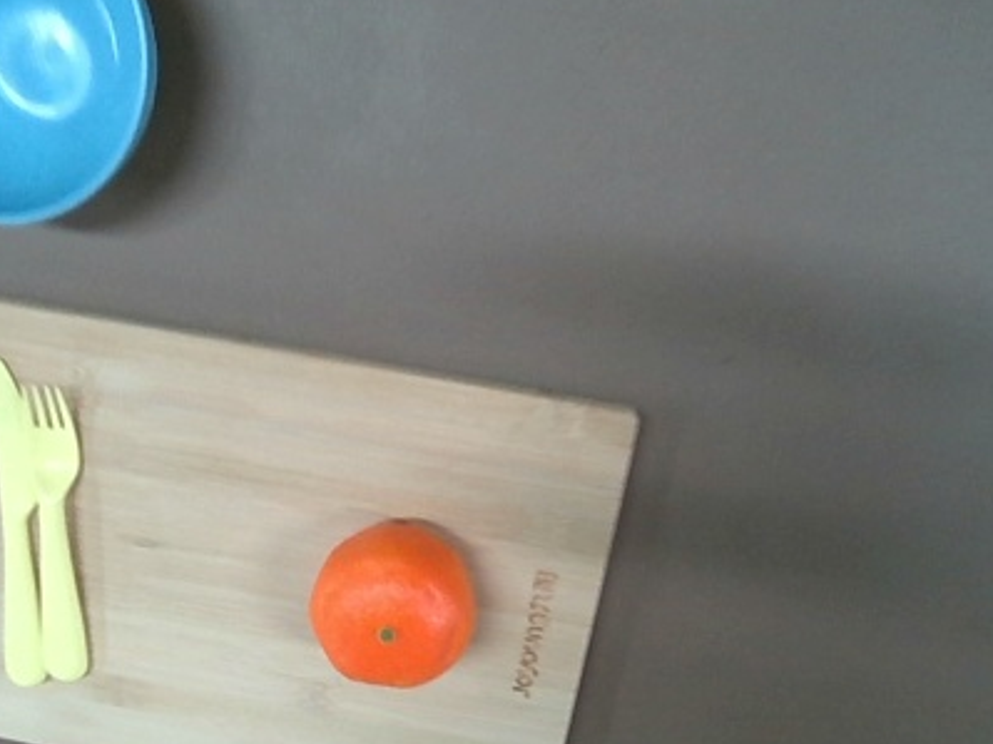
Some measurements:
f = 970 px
Prompt: In a largest-first ranking, would it be wrong to place the cutting board at (235, 459) behind the orange at (396, 595)?
Response: Yes.

Prompt: Suppose the lens faces north horizontally: is the cutting board at (235, 459) more to the east or west of the image centre?
Response: West.

Prompt: Photographed from the same distance, which would take up more pixels in the image, the orange at (396, 595) or the cutting board at (235, 459)?
Response: The cutting board.

